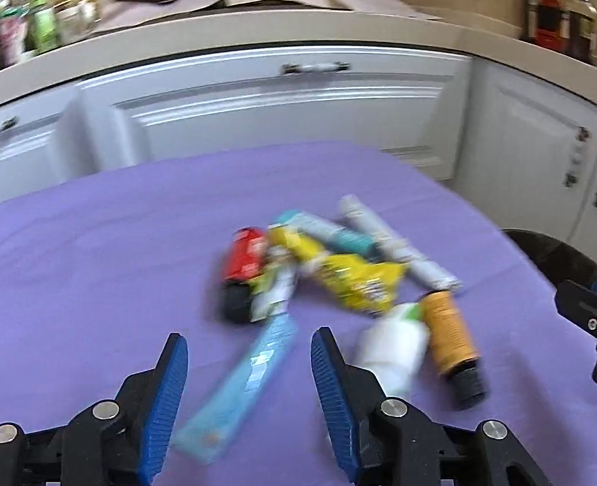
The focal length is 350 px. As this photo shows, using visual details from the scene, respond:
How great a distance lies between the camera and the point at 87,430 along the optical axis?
0.06 meters

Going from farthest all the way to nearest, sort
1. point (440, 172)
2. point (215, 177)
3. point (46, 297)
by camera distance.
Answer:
1. point (440, 172)
2. point (215, 177)
3. point (46, 297)

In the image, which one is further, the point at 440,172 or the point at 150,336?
the point at 440,172

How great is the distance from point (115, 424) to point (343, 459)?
0.05m

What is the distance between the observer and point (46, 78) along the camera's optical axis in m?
0.43

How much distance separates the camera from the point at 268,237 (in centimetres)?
22.9

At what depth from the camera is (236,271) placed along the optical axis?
214mm

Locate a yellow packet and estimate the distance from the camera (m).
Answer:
(350, 277), 0.215 m

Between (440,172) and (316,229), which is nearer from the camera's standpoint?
(316,229)

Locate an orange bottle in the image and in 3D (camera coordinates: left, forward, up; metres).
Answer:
[451,332], at (-0.086, 0.177, -0.048)

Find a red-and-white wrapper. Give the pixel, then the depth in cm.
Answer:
[247, 257], 22.5 cm

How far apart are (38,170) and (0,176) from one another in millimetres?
88

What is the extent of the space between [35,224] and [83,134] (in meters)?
0.30

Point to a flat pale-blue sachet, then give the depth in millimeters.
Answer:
(241, 386), 158 millimeters

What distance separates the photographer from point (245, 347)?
0.630ft

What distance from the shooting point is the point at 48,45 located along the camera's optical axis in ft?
1.81

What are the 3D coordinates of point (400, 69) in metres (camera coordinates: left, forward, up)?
(-0.208, 0.609, 0.334)

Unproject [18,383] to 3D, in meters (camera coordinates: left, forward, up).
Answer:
(0.169, 0.152, -0.087)

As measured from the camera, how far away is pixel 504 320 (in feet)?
0.68

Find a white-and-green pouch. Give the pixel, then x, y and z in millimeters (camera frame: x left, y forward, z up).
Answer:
(393,349), at (-47, 161, -51)

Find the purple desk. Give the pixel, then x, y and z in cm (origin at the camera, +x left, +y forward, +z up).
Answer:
(14, 306), at (21.6, 20.2, -4.8)

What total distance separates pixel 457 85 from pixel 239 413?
2.541ft

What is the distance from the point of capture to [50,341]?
0.598ft
